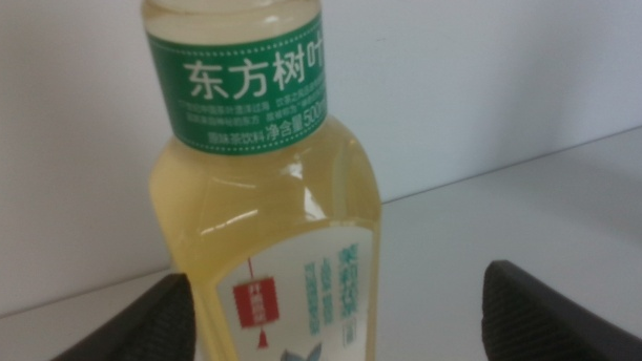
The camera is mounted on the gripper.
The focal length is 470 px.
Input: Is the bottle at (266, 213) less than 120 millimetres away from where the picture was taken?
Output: no
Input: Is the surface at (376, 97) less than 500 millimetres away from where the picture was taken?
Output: yes
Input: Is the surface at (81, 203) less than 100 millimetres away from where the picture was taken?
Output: no
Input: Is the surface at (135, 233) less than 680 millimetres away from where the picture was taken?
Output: yes
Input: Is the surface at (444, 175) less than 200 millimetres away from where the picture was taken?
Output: no
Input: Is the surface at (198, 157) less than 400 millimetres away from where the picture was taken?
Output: yes
